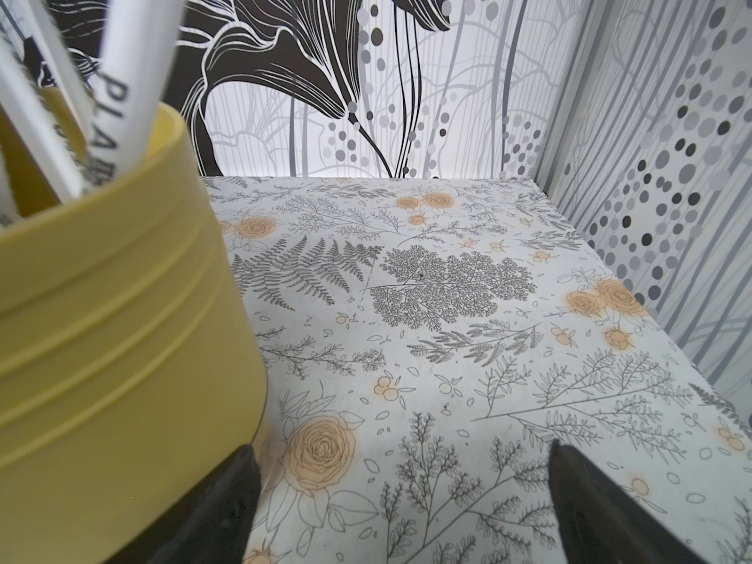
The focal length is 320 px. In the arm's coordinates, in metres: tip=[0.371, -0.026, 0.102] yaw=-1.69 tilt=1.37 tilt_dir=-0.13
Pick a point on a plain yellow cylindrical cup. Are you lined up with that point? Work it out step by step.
Plain yellow cylindrical cup: at (113, 371)
Where the gripper would land if lowered vertically: (396, 553)
Error right in the picture: about -0.073 m
Error up in the picture: about 0.002 m
Picture right, in the arm's axes = (cos(yaw), sin(yaw)) = (cos(-1.69), sin(-1.69)) = (-0.119, -0.993)
Picture up, in the arm's axes = (-sin(yaw), cos(yaw)) = (0.993, -0.119)
Move = error right * picture right + error up * picture up = -0.073 * (-0.119, -0.993) + 0.002 * (0.993, -0.119) = (0.011, 0.072) m
New position = tip + move = (0.371, -0.026) + (0.011, 0.072) = (0.382, 0.046) m
Distance to move = sqrt(0.011^2 + 0.072^2) = 0.073 m
Lined up (within 0.02 m)? 0.073 >= 0.02, so no
